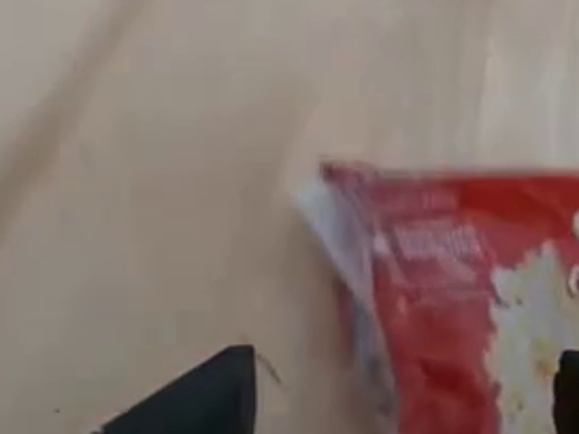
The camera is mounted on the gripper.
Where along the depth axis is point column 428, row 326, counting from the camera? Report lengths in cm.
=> Approximately 14.0 centimeters.
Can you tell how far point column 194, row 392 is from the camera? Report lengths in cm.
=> Approximately 8.7 centimeters.
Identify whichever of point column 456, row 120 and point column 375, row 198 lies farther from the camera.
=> Point column 456, row 120.
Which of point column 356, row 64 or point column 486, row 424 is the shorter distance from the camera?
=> Point column 486, row 424.
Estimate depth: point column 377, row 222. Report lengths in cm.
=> Approximately 15.2 centimeters.
